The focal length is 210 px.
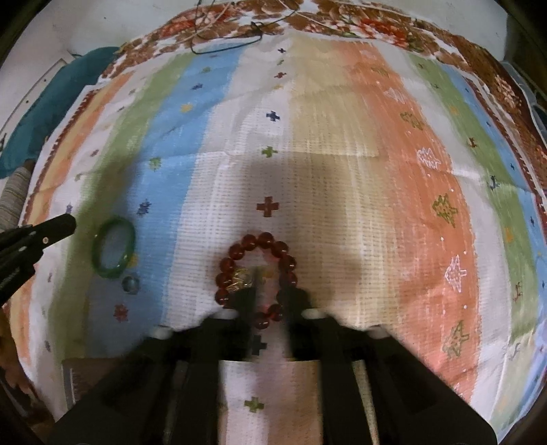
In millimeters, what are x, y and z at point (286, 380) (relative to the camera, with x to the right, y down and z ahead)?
(10, 119, 127)

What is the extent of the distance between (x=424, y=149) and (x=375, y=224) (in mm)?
135

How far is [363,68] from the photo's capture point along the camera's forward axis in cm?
27.6

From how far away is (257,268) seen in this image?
6.49 inches

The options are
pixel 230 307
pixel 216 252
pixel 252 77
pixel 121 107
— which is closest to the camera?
pixel 230 307

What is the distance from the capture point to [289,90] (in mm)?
247

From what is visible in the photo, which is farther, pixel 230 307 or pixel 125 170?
pixel 125 170

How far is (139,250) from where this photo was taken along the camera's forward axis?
0.602 feet

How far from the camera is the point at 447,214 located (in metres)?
0.165

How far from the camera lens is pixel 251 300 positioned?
0.090 m

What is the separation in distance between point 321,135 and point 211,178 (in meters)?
0.124

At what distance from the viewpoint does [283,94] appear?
24.3 centimetres

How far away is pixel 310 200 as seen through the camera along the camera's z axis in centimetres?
18.2

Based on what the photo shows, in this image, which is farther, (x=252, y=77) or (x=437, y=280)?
(x=252, y=77)

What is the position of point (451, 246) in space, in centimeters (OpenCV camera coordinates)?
(17.9, 2.3, 15.3)

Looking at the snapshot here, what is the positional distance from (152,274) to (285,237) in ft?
0.425

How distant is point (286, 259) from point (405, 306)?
11.1 centimetres
